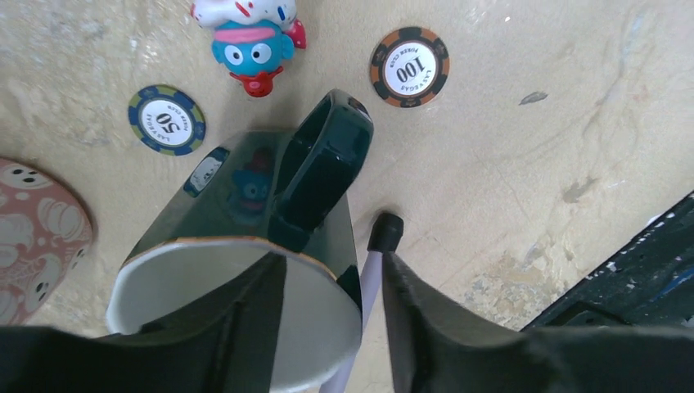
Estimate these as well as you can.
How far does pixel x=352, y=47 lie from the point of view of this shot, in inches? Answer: 6.8 in
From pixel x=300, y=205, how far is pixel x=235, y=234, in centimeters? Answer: 2.1 cm
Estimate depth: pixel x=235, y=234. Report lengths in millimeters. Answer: 99 mm
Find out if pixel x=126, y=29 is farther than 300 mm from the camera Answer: no
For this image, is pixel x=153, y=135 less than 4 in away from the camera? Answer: no
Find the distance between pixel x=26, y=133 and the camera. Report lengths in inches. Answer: 7.6 in
